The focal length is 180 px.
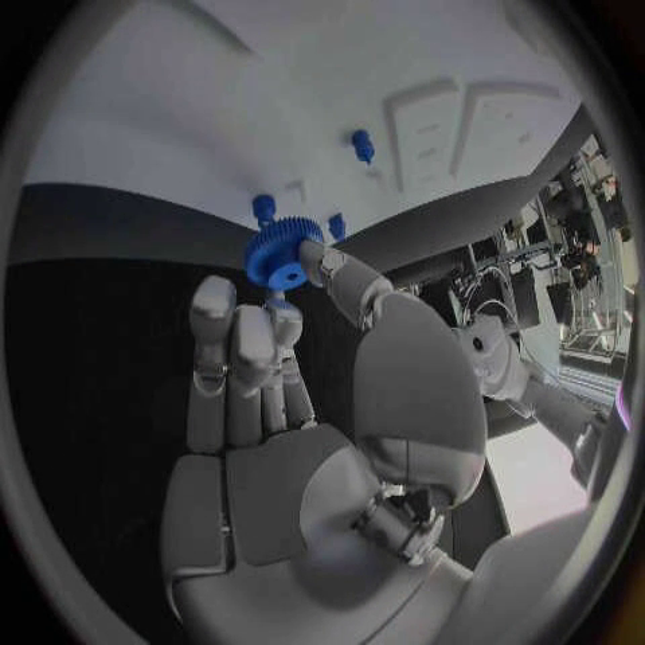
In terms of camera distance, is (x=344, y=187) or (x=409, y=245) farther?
(x=409, y=245)

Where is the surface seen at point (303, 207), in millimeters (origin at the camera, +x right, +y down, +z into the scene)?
(-15, -98, 180)

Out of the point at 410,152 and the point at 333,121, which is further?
the point at 410,152

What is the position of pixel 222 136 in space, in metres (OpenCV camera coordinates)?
(-0.058, -0.092, 0.080)

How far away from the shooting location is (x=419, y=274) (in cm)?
127.7

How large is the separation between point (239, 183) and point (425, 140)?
153 millimetres

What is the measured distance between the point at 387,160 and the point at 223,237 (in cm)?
18.9

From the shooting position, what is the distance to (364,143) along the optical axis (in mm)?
102

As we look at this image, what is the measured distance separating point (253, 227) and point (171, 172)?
0.348 ft

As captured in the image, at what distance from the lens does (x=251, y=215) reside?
167mm

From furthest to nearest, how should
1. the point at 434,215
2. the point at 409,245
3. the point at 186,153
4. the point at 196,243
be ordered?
the point at 409,245 → the point at 434,215 → the point at 196,243 → the point at 186,153

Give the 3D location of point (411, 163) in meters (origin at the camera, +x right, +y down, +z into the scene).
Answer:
(0.086, -0.115, 0.128)

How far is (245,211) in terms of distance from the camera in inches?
6.20

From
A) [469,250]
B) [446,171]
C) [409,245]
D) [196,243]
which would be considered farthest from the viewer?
[469,250]

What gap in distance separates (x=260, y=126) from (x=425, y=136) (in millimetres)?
122

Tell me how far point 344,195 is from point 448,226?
0.959 ft

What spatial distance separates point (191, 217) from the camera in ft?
0.46

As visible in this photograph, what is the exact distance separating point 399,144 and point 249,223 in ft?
0.52

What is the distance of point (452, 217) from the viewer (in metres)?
0.27

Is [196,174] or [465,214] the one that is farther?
[465,214]

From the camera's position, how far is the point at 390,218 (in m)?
0.25

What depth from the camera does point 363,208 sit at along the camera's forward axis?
0.21 m

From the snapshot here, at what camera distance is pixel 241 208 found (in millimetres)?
151
